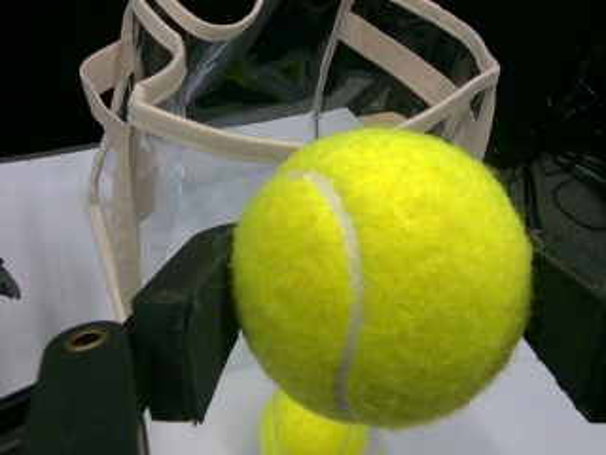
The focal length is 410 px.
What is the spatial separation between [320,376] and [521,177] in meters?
1.75

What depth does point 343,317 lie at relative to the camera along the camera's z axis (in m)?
0.06

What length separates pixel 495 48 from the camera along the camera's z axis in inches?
50.95

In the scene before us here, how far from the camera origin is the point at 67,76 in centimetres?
113.8

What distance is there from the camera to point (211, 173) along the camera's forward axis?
0.45 meters

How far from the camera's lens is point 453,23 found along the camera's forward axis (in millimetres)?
300

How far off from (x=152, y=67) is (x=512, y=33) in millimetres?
1361

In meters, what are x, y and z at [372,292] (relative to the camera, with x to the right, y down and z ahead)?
(0.009, 0.009, 0.055)

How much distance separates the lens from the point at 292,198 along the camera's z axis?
0.06m

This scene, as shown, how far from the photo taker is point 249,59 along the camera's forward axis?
1.165 ft

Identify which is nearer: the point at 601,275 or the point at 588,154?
the point at 601,275

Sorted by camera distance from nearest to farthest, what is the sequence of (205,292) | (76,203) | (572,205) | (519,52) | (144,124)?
1. (205,292)
2. (144,124)
3. (76,203)
4. (519,52)
5. (572,205)

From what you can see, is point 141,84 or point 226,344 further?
point 141,84

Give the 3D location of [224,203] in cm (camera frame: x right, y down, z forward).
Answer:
(-7.8, -2.4, 42.1)

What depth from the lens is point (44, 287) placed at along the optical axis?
1.121 feet

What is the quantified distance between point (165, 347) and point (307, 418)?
18.7 cm

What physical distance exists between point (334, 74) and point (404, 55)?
0.242 ft

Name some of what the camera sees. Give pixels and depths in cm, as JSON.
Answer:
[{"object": "held ball", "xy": [379, 275], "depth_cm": 5.5}]
